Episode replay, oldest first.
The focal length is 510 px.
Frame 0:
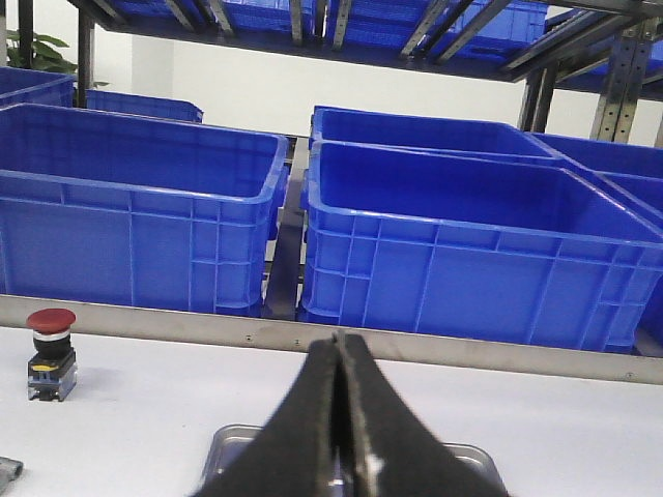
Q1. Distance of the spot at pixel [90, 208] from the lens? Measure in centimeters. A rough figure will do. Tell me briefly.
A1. Looks like 54 cm.

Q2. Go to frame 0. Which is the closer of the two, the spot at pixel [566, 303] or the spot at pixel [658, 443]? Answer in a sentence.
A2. The nearer one is the spot at pixel [658, 443].

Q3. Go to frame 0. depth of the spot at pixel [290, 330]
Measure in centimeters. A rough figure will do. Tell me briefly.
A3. Estimated at 59 cm.

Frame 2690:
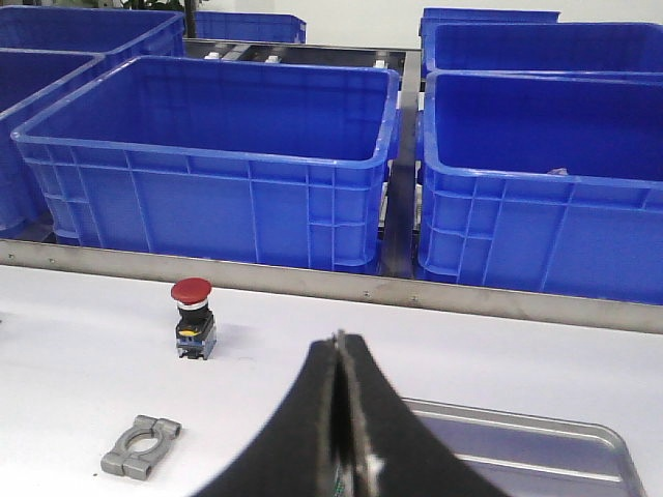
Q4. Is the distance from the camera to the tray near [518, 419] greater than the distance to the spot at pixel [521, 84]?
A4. No

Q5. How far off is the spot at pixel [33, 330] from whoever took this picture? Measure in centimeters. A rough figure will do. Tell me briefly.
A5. Close to 55 cm.

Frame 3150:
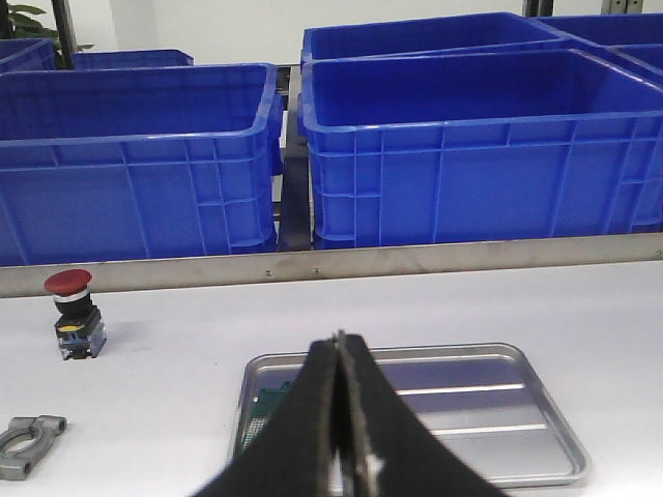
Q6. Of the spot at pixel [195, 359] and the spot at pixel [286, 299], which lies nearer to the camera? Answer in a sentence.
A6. The closer one is the spot at pixel [195, 359].

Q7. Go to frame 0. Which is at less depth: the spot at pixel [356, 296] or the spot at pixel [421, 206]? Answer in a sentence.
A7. The spot at pixel [356, 296] sits closer.

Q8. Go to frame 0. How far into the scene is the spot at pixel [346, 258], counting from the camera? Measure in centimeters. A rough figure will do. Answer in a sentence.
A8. The spot at pixel [346, 258] sits about 57 cm away.

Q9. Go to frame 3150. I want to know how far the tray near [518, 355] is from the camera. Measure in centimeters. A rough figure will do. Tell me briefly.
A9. 43 cm, roughly.

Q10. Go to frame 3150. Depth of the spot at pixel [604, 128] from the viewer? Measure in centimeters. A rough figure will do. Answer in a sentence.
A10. It's roughly 53 cm from the lens.

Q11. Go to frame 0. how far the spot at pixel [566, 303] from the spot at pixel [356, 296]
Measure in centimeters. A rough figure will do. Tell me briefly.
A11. ~24 cm

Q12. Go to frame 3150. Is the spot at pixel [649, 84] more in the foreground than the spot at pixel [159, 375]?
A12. No

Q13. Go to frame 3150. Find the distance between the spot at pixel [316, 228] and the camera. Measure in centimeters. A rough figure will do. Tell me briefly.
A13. 61 cm from the camera.

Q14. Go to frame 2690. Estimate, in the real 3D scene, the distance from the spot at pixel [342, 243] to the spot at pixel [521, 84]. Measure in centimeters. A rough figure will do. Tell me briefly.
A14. ~38 cm

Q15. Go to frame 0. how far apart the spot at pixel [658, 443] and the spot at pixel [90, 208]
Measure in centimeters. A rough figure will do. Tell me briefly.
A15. Close to 62 cm.

